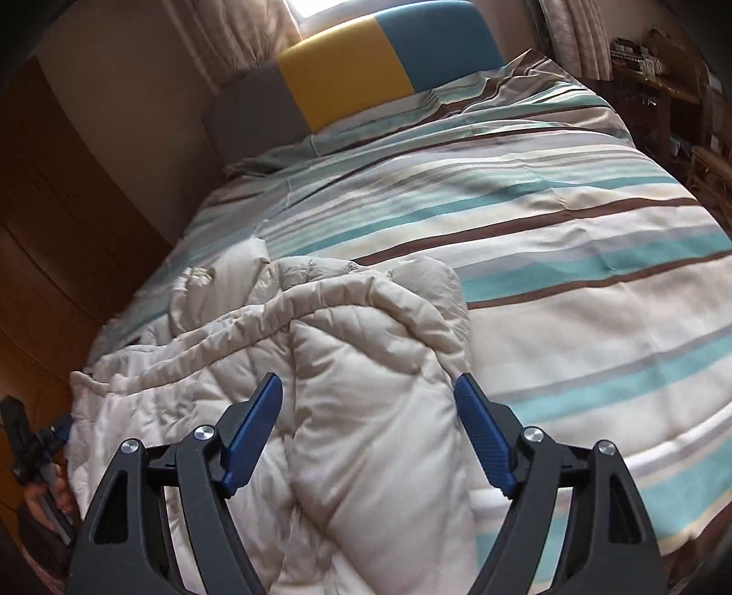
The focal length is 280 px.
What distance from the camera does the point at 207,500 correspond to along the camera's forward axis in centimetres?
4.5

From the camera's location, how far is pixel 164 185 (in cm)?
119.9

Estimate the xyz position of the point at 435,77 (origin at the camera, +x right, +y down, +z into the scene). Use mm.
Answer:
(224, -729, 659)

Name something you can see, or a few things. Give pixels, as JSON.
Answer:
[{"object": "puffy coat", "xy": [366, 366]}]

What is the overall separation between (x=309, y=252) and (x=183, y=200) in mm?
1432

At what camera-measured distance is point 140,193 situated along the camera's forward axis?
1.216 metres

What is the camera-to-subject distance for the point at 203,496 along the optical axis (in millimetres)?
46

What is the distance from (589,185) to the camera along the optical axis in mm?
242

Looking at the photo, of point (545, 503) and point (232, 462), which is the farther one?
point (232, 462)

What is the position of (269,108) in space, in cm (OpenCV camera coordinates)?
(-32.0, -66.5, 73.9)

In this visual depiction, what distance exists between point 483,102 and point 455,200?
579 mm

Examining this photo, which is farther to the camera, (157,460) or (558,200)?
(558,200)

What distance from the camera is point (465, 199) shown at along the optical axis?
0.992 ft

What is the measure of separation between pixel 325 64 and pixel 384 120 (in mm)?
282

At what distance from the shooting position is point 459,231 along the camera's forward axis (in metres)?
0.283

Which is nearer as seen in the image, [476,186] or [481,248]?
[481,248]

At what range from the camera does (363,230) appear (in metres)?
0.358

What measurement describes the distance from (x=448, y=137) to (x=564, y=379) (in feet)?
1.792
